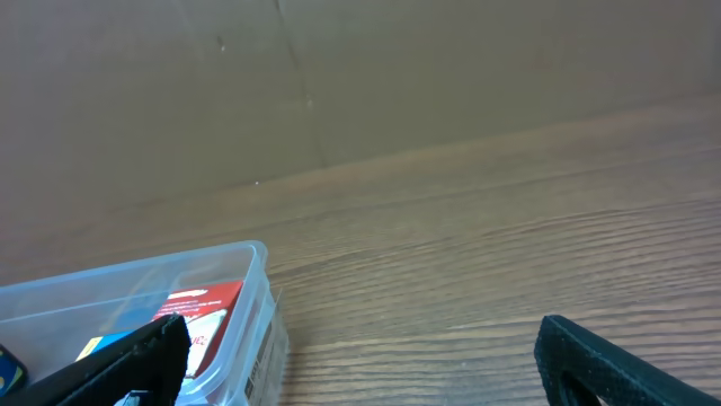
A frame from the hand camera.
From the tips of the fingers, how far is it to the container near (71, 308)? 0.35 m
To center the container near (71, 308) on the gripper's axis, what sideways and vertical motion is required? 0.26 m to the left, 0.15 m down
